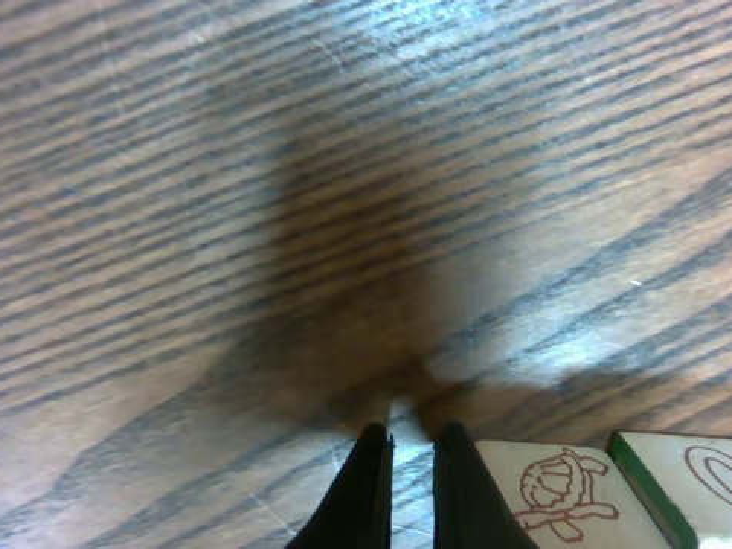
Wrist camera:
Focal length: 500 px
Question: Can the camera see the table right now? Answer in JSON.
Answer: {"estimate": true}

Question: Less than 20cm from the camera: is that where the spot at pixel x=337, y=264 is? Answer in JSON.
Answer: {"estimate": true}

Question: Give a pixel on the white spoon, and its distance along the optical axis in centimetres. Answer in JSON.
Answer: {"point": null, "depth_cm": null}

Question: What is the distance between the camera and the spot at pixel x=170, y=78, in centimetres? Answer in JSON.
Answer: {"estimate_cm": 8.3}

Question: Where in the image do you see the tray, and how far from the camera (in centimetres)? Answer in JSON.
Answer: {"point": null, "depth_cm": null}

